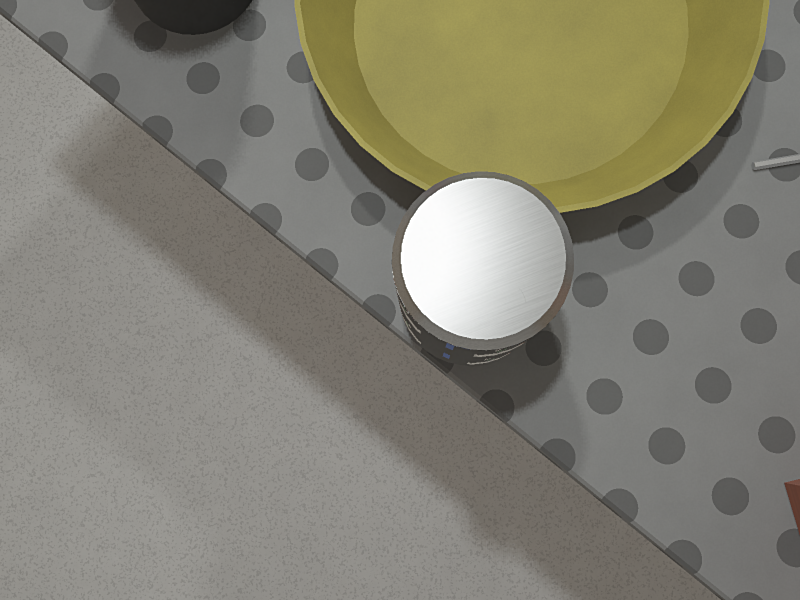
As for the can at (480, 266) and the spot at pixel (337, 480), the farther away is the spot at pixel (337, 480).
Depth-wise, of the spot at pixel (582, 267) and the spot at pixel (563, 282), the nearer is the spot at pixel (563, 282).
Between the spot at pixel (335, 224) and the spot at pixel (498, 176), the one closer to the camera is the spot at pixel (498, 176).
